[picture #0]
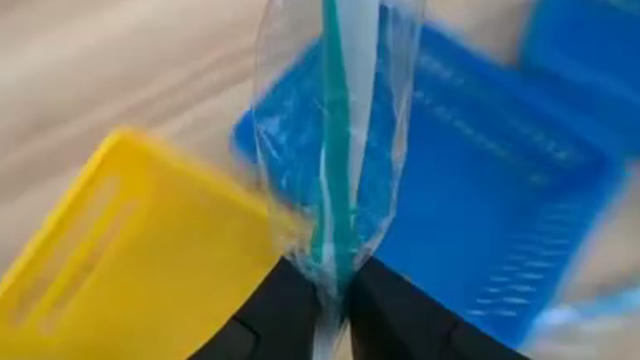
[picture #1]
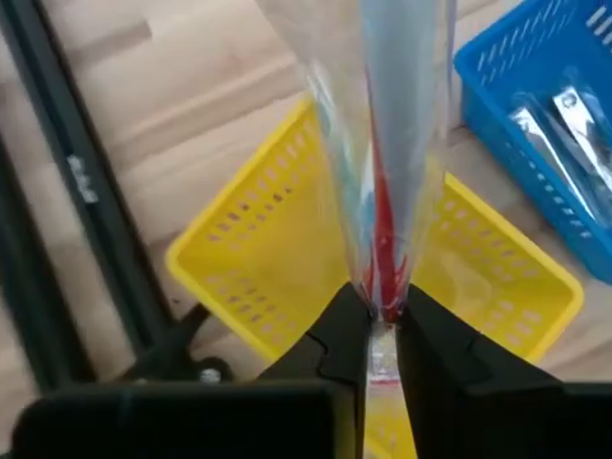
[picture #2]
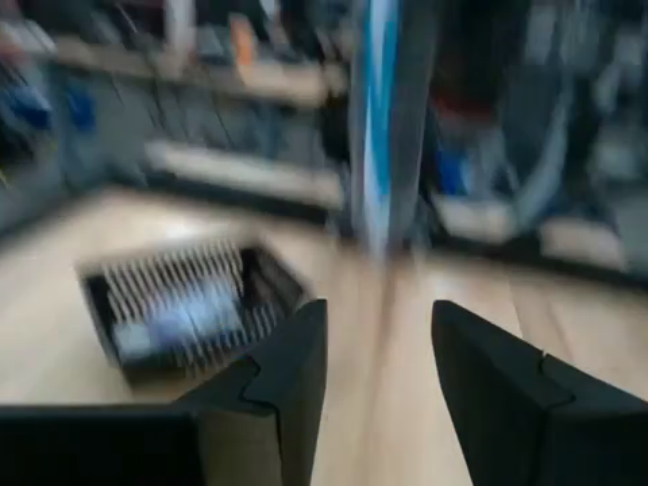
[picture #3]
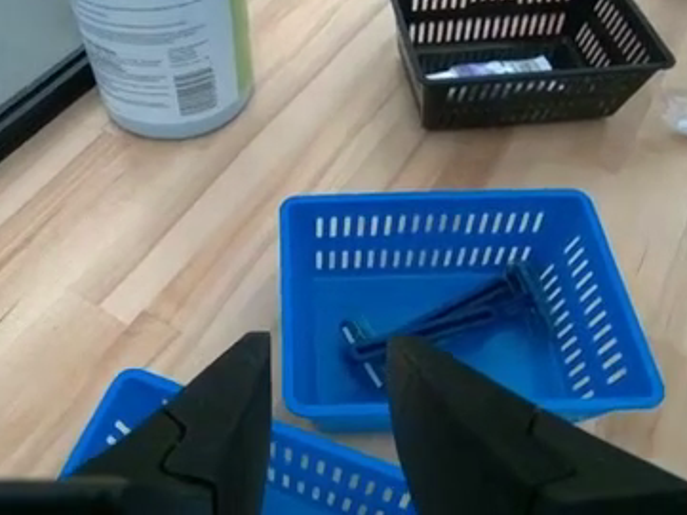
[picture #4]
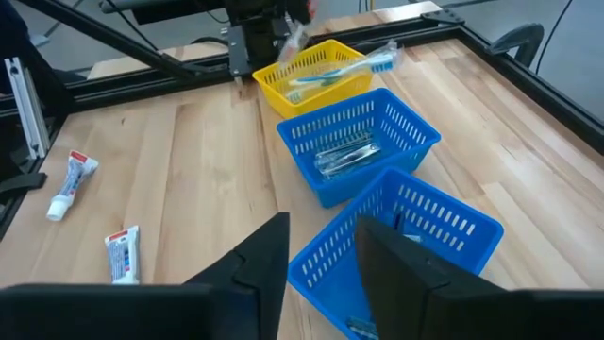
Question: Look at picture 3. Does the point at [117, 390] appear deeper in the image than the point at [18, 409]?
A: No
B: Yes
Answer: A

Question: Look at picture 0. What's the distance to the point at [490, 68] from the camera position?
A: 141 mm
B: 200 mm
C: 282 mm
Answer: C

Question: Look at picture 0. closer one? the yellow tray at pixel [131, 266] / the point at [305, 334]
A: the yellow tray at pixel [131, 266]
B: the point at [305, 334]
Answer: B

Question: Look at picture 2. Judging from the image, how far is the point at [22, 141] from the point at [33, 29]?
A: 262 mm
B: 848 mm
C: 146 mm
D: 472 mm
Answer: B

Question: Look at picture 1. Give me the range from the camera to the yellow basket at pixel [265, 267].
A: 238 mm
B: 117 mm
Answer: A

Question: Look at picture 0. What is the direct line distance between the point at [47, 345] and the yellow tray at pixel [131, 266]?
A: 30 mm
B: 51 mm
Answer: B

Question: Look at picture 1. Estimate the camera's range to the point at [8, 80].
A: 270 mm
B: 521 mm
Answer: A

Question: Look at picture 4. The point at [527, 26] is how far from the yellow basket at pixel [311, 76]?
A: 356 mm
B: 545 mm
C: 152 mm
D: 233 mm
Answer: A

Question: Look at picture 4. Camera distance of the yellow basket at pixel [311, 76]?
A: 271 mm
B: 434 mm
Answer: B

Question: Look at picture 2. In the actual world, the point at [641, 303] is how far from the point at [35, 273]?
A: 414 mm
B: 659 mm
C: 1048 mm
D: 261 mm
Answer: B

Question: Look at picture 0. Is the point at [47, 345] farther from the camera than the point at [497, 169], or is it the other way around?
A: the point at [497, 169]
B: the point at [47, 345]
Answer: A

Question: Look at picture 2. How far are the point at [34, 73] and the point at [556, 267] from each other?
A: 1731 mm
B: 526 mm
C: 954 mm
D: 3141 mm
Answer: D

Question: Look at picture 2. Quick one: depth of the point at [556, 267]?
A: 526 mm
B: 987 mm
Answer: A

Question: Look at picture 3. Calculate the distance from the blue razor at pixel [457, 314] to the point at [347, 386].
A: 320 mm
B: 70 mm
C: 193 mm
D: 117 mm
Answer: B

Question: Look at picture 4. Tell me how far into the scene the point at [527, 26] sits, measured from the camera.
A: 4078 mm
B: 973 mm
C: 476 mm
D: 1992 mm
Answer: C

